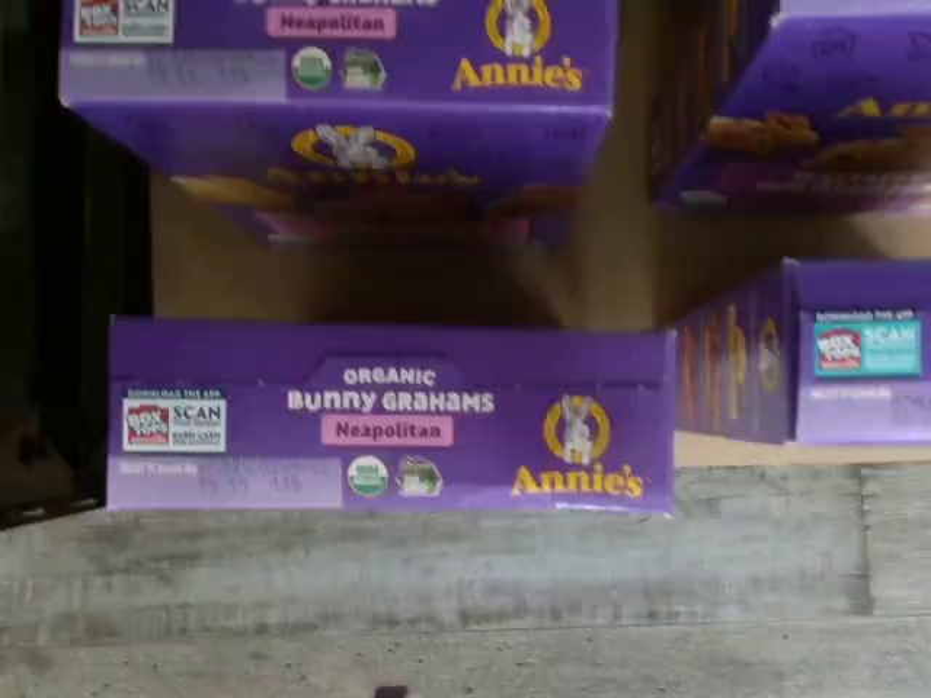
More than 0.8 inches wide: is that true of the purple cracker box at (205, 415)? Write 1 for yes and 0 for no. 1
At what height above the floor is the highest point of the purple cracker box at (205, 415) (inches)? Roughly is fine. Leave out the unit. 11
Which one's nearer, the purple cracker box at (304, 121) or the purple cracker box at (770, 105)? purple cracker box at (304, 121)
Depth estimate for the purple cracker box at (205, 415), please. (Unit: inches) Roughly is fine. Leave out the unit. 8
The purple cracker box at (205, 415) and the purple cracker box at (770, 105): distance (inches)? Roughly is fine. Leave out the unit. 7
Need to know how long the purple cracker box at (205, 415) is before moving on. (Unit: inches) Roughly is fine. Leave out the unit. 5
